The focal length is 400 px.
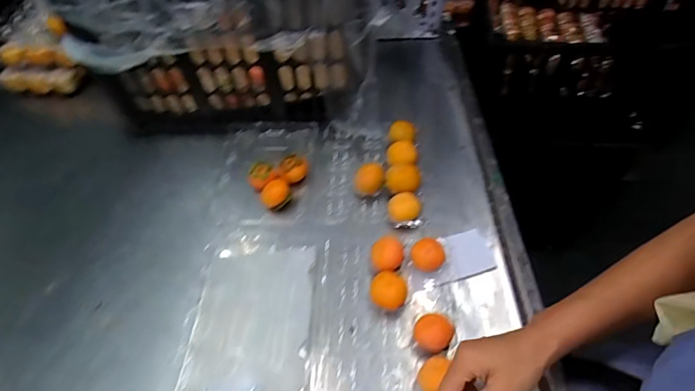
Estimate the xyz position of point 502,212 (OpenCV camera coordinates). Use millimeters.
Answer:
(228, 25, 592)

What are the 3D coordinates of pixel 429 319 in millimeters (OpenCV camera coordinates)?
(102, 154, 500)

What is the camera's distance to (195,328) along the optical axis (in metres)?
0.53

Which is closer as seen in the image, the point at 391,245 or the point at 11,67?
the point at 391,245

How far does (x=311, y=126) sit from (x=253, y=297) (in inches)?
13.46

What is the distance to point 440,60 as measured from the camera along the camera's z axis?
2.844ft

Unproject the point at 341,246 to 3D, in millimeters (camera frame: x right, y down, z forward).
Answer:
(-9, 75, 596)

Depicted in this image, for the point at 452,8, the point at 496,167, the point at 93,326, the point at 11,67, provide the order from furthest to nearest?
the point at 452,8 > the point at 11,67 > the point at 496,167 > the point at 93,326

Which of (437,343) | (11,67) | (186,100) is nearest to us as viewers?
(437,343)

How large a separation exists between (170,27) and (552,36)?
0.83 metres

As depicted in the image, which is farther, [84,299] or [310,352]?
[84,299]

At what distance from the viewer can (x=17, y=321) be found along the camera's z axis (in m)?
0.54

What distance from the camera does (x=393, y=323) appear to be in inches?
20.56

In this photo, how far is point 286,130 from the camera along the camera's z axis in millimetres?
757

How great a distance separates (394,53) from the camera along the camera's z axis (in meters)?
0.87

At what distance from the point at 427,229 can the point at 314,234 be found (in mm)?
171

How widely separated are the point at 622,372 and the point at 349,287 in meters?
0.32

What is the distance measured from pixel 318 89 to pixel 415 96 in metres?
0.26

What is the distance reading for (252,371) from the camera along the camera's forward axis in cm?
49.1

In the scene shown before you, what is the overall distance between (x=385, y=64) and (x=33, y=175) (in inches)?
28.05

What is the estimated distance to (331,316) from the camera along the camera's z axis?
20.97 inches

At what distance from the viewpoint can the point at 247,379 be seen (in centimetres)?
48.6

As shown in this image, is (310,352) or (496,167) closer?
(310,352)
